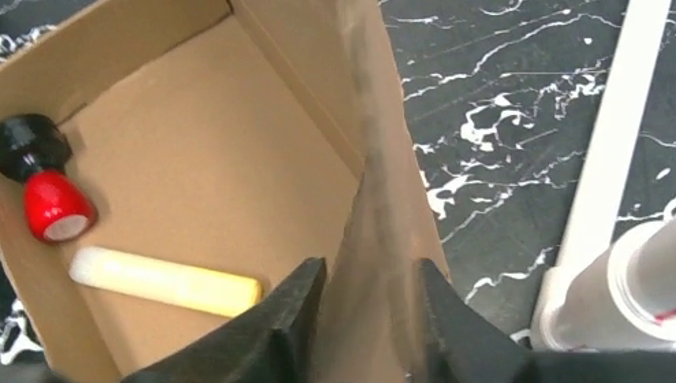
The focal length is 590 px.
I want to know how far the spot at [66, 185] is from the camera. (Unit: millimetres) about 375mm
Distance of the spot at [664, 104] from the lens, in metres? about 0.357m
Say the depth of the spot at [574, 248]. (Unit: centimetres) about 31.3cm
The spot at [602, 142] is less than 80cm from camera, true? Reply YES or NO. YES
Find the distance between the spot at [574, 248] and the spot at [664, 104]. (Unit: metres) about 0.125m
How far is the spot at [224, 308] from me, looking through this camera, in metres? about 0.340m
